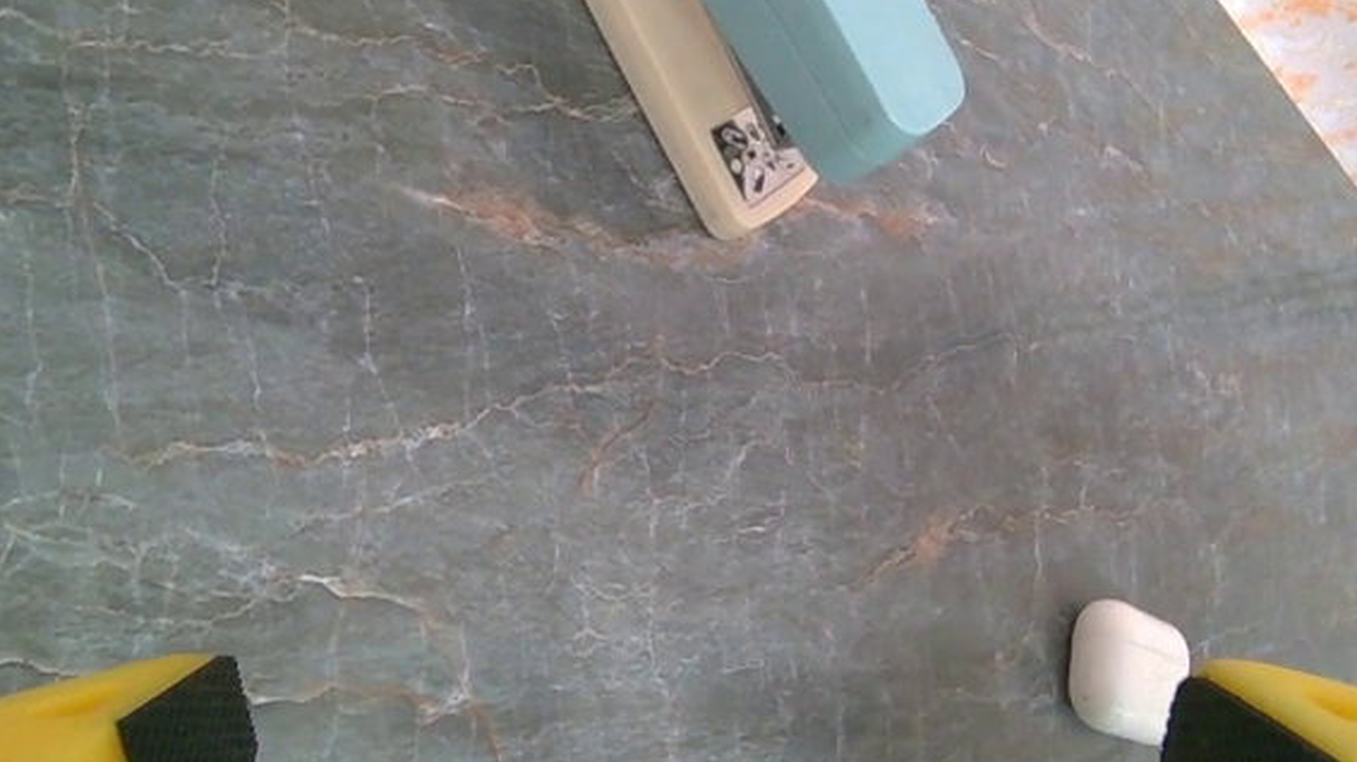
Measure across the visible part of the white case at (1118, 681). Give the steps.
Actual size ≈ 4.4 cm
Endpoints: (1099, 732), (1145, 613)
Size in the image = √((1145 - 1099)² + (732 - 613)²) = 128 px
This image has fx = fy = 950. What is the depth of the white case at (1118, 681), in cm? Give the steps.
Depth = focal length × actual size / size in the image = 950 × 4.4 / 128 = 32.7 cm
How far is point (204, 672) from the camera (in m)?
0.087
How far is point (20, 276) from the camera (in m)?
0.150
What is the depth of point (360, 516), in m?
0.180
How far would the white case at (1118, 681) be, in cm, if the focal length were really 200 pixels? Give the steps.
Depth = focal length × actual size / size in the image = 200 × 4.4 / 128 = 6.9 cm
